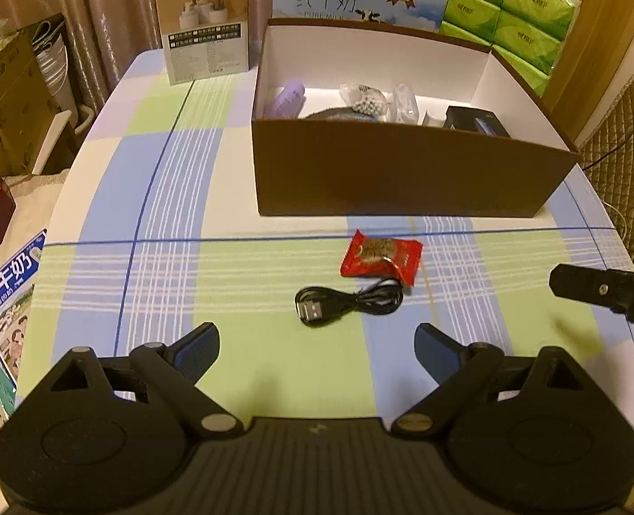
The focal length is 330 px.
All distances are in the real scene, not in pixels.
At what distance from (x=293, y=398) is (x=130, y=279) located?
7.43 inches

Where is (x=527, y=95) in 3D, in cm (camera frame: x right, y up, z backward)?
(28.0, 21.3, -34.0)

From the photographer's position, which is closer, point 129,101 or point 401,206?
point 401,206

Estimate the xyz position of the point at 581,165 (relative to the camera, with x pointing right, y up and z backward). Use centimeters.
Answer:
(80.3, 27.1, -74.7)

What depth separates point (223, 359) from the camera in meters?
0.260

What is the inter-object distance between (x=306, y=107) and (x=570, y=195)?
426 mm

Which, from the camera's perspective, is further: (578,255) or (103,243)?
(578,255)

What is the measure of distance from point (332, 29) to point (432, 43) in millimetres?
148

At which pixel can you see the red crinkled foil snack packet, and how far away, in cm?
(380, 256), 29.3 cm

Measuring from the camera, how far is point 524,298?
1.018 feet

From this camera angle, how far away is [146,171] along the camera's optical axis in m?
0.355

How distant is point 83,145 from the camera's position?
37.1cm

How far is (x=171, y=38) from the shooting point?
0.378m

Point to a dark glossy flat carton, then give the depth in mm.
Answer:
(476, 124), 381 mm

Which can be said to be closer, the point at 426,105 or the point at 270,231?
the point at 270,231

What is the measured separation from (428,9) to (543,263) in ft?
1.346

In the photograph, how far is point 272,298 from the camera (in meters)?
0.293

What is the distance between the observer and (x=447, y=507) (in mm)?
38

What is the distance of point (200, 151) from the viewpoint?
0.378 m

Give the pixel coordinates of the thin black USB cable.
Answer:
(349, 304)
